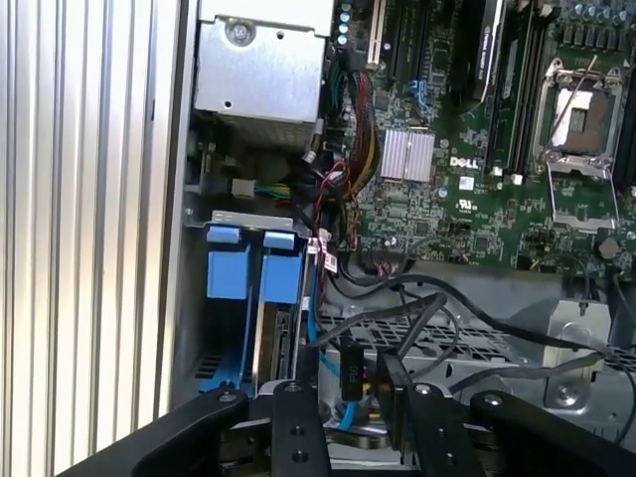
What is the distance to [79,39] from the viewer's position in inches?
13.50

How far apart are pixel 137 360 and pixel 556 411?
36.6cm

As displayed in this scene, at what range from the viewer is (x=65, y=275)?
363mm

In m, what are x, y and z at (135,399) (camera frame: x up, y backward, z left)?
(-0.153, -0.383, 0.178)

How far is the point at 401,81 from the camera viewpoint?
0.341 meters

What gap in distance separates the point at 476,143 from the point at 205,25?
0.255 meters

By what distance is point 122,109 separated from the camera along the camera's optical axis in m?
0.353

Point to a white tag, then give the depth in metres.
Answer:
(330,262), 0.313 metres

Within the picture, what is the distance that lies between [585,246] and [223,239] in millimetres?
345

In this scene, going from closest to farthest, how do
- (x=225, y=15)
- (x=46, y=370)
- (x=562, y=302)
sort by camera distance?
(x=225, y=15), (x=562, y=302), (x=46, y=370)

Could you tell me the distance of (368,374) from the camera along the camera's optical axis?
0.168 meters

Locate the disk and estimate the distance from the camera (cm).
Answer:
(280, 277), 21.9 cm

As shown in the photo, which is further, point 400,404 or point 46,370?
point 46,370

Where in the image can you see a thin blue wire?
(313, 333)

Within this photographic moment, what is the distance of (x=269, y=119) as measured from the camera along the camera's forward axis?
20.4 cm

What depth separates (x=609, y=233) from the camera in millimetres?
371

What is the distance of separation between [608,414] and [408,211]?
224mm

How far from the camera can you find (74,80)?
34.6cm

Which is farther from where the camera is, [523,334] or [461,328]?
[461,328]

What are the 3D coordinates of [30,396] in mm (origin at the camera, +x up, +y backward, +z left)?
(-146, -373, 275)
